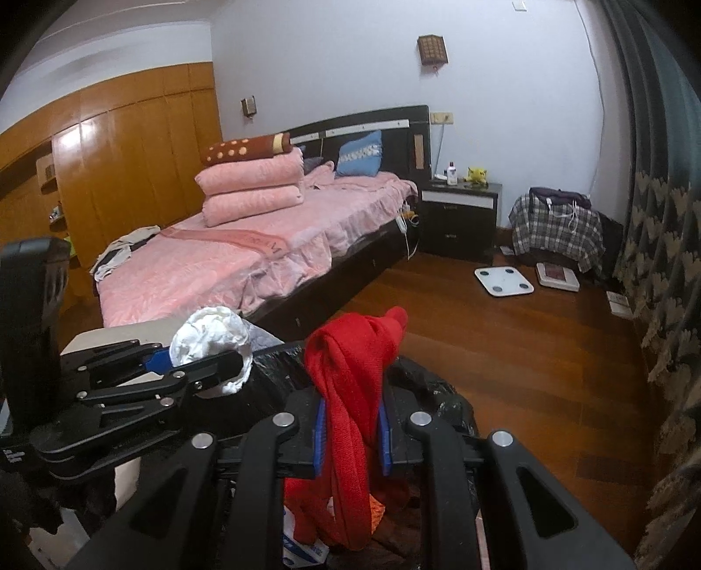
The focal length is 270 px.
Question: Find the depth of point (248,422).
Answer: 327 millimetres.

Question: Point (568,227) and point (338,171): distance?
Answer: 1624 millimetres.

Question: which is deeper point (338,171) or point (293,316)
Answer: Point (338,171).

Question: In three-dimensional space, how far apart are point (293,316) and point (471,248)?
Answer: 1165 millimetres.

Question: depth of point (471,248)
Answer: 1549 millimetres.

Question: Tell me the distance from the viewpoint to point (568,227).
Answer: 1164 millimetres.

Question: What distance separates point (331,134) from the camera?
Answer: 2045 millimetres.

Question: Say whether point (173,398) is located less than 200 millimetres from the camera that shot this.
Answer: Yes.

